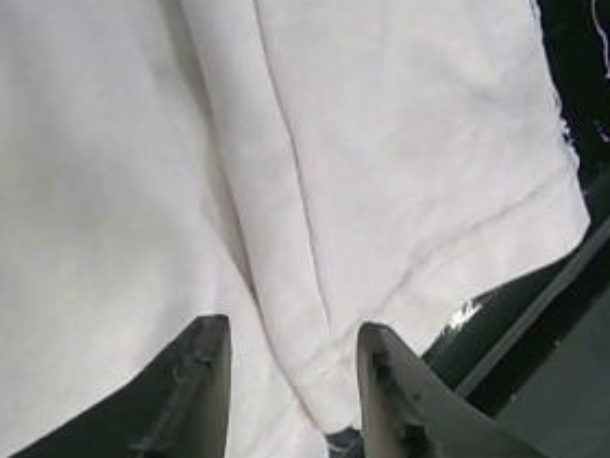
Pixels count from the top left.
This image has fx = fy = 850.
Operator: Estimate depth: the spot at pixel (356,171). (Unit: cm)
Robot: Approx. 23.0 cm.
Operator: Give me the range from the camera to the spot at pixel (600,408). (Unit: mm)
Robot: Approx. 338 mm.
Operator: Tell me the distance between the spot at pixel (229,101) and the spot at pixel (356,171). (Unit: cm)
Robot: Approx. 4.7 cm.
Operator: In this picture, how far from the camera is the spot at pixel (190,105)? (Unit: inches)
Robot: Approx. 7.7 in.
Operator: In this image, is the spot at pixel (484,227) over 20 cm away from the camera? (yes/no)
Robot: Yes.
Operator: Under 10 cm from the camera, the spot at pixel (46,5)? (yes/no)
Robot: No.
